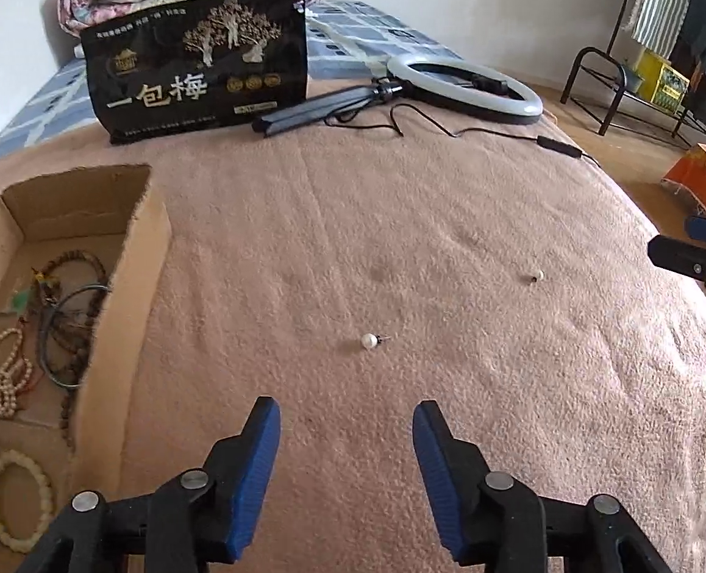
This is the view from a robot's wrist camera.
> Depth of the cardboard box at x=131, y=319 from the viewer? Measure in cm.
18.4 cm
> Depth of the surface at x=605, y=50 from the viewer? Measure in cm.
152.0 cm
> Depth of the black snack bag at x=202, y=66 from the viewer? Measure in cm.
31.5 cm
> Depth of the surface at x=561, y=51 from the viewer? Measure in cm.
154.0 cm
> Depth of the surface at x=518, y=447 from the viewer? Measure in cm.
18.5 cm
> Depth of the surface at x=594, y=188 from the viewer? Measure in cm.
38.5 cm
